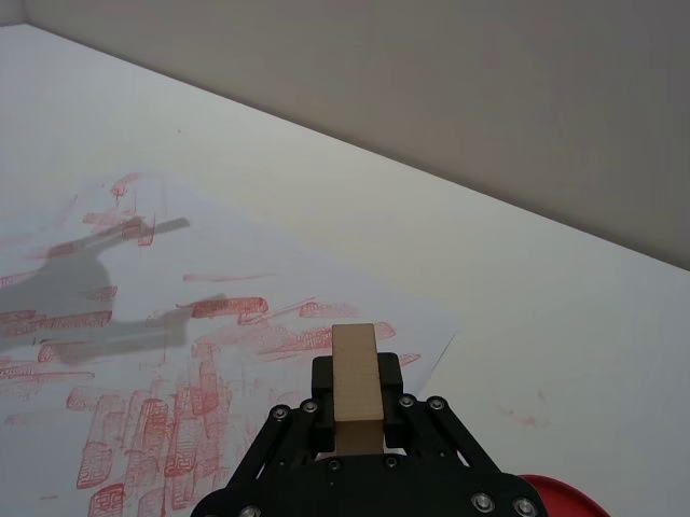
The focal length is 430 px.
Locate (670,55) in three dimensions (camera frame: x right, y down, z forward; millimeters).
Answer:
(203, -128, 264)

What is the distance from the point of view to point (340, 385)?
15.0 cm

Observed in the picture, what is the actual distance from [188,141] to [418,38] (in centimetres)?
22.2

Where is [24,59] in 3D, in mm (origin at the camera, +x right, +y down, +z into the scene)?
(-392, -242, 510)

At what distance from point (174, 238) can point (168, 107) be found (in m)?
0.23

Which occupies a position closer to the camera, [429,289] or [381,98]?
[429,289]

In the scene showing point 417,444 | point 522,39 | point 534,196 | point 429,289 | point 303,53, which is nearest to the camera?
point 417,444

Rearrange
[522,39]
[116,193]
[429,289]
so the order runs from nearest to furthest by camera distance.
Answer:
[429,289] < [522,39] < [116,193]

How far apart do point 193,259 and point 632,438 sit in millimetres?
265

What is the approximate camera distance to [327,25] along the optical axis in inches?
14.71

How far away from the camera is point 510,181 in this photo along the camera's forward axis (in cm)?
35.4

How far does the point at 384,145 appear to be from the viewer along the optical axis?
401 mm

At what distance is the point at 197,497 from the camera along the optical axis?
6.67 inches

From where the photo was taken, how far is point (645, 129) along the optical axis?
289 mm

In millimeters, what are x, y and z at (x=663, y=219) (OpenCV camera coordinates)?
(233, -29, 308)

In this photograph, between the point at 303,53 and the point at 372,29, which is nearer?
the point at 372,29

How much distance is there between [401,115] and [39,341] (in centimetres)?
31.4

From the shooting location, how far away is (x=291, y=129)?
427 millimetres

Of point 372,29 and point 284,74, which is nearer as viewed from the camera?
point 372,29

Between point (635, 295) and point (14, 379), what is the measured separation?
14.29 inches

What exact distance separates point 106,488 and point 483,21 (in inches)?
14.17

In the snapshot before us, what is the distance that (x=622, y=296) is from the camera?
279mm

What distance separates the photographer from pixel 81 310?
236 millimetres
